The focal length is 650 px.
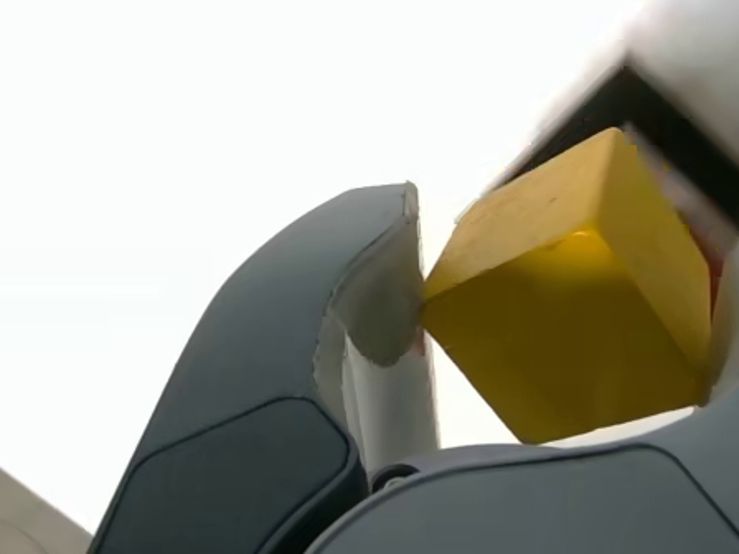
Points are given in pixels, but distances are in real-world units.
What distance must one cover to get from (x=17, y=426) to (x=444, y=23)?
456 millimetres

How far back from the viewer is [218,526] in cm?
6.5

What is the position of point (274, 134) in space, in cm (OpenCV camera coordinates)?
(-4.0, -6.1, 27.5)

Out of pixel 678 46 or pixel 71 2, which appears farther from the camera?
pixel 71 2

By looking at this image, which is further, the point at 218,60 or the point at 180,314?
the point at 180,314

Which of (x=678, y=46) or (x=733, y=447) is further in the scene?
(x=678, y=46)

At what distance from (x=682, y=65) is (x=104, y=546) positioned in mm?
209

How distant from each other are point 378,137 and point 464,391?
0.440 ft

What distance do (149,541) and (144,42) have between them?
254 millimetres

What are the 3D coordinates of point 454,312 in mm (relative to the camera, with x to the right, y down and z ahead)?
(15, 6, 113)

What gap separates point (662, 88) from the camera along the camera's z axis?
0.206 metres

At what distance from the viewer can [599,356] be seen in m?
0.106

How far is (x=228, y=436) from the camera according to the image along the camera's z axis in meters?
0.074

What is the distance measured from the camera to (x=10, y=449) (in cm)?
53.7

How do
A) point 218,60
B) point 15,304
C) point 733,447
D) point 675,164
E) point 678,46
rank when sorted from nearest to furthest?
point 733,447 → point 678,46 → point 675,164 → point 218,60 → point 15,304

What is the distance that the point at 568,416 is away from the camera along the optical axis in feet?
0.377

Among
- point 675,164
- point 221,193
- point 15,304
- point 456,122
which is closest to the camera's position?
point 675,164

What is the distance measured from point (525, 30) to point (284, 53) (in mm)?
95

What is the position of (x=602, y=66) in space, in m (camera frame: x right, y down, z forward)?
(0.079, -0.071, 0.210)

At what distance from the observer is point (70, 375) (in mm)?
441

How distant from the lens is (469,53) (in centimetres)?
22.5

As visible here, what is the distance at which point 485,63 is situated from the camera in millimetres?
224
